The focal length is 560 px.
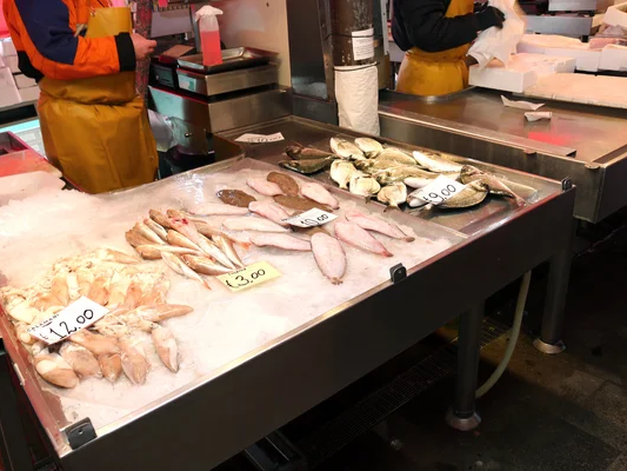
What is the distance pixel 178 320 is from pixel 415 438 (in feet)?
4.03

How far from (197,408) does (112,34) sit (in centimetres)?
182

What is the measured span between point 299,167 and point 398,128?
2.45 feet

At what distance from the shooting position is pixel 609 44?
316cm

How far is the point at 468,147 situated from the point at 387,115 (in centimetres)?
46

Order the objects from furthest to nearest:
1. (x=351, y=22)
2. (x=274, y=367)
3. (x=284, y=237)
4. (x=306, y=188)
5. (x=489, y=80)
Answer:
(x=489, y=80) > (x=351, y=22) > (x=306, y=188) > (x=284, y=237) > (x=274, y=367)

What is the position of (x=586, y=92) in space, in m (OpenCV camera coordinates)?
(1.27, -0.67, 2.62)

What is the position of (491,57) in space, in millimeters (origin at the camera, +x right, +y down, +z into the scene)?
(870, -874, 2747)

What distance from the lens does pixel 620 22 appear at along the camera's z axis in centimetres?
349

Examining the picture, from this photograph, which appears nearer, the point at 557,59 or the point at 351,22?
the point at 351,22

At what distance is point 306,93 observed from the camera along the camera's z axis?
272cm

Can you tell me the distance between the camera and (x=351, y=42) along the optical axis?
241cm

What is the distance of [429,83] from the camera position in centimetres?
292

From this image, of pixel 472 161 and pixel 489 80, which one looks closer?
pixel 472 161

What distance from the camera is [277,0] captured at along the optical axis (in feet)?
8.72

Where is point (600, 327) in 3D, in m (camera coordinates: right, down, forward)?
(1.34, 0.43, 2.61)

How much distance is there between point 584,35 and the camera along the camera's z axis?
447 centimetres

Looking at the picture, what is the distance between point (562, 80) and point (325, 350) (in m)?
2.27

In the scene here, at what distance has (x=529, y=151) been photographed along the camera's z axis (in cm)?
205

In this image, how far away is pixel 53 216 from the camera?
173 cm

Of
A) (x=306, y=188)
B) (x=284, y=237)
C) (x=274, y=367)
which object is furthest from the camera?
(x=306, y=188)

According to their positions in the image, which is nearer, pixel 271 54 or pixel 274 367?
pixel 274 367

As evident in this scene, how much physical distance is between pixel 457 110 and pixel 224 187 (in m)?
1.33
